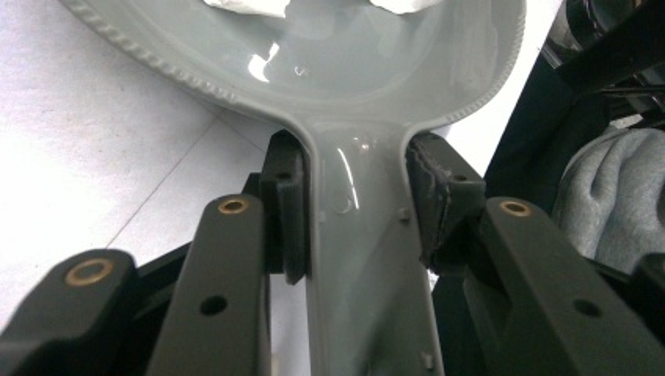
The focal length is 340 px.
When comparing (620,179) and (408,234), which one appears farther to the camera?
(620,179)

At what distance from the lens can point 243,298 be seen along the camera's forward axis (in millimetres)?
55

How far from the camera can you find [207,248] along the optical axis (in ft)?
0.215

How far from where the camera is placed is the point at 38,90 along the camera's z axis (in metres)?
0.098

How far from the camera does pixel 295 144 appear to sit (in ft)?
0.338

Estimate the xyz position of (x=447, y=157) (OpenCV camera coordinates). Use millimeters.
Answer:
(32, -9, 94)

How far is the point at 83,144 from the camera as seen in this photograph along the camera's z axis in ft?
0.329

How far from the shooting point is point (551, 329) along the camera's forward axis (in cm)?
5.0

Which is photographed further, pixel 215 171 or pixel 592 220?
pixel 592 220

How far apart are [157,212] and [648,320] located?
123mm

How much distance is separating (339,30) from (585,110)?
343mm

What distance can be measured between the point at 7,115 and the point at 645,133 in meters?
0.449

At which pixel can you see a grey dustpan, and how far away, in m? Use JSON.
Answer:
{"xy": [356, 94], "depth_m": 0.133}

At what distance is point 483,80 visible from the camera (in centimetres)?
13.7

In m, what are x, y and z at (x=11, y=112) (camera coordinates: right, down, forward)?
(-0.090, -0.021, 0.095)

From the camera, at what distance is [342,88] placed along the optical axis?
0.131m

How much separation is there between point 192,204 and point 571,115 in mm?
380

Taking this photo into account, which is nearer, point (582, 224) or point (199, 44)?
point (199, 44)
